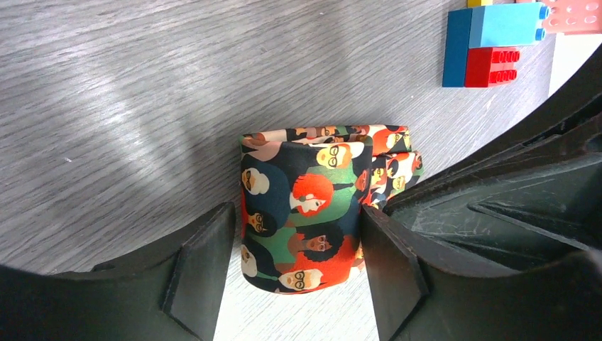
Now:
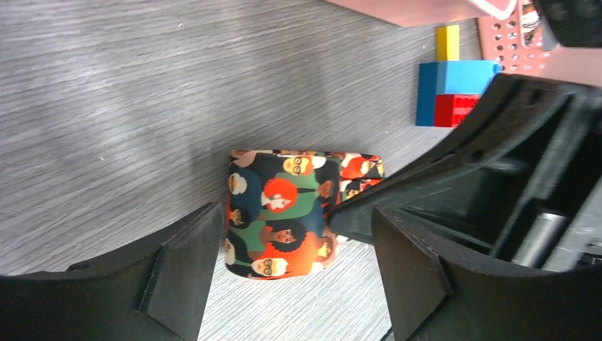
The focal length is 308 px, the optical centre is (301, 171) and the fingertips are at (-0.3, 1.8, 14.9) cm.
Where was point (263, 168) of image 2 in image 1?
[289, 161]
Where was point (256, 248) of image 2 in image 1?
[285, 259]
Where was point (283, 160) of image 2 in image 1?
[316, 152]
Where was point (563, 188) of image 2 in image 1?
out of view
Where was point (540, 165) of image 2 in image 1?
out of view
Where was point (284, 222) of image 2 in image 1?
[318, 227]
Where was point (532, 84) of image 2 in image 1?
out of view
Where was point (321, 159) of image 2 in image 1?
[360, 145]
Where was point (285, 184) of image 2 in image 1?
[319, 180]
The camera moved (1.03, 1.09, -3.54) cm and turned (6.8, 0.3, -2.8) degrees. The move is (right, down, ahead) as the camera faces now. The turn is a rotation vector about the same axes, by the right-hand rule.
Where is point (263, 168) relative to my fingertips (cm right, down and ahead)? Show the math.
In image 1: (289, 161)
Lens distortion: small
Without the rotation = (289, 161) rotated by (-6.8, -0.3, 2.8) degrees = (287, 197)
Disparity in y = 197 - 168 = 29 px
Pixels from centre = 197 - 171 = 26 px
Depth = (focal length * move down - pixels from centre * move ahead) / disparity = (308 * 1.09 - 26 * (-3.54)) / 29 = (335.72 - (-92.04)) / 29 = 427.76 / 29 = 14.8 cm
Right of the camera = (x - centre x) * depth / focal length = (263 - 301) * 14.8 / 308 = -1.8 cm
Down from the camera = (y - centre y) * depth / focal length = (168 - 171) * 14.8 / 308 = -0.1 cm
Offset = (right, down, depth) - fingertips = (-1.8, -0.1, 14.8) - (-0.3, 1.8, 14.9) = (-1.5, -1.9, -0.1) cm
Between the fingers? maybe
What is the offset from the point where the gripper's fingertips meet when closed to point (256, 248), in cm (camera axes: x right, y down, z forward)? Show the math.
In image 1: (285, 259)
Lens distortion: small
Without the rotation = (285, 259) rotated by (-6.8, -0.3, 2.8) degrees = (277, 299)
Disparity in y = 299 - 248 = 51 px
Pixels from centre = 299 - 171 = 128 px
Depth = (focal length * move down - pixels from centre * move ahead) / disparity = (308 * 1.09 - 128 * (-3.54)) / 51 = (335.72 - (-453.12)) / 51 = 788.84 / 51 = 15.5 cm
Right of the camera = (x - centre x) * depth / focal length = (256 - 301) * 15.5 / 308 = -2.3 cm
Down from the camera = (y - centre y) * depth / focal length = (248 - 171) * 15.5 / 308 = 3.9 cm
Offset = (right, down, depth) - fingertips = (-2.3, 3.9, 15.5) - (-0.3, 1.8, 14.9) = (-2.0, 2.1, 0.6) cm
Between the fingers? maybe
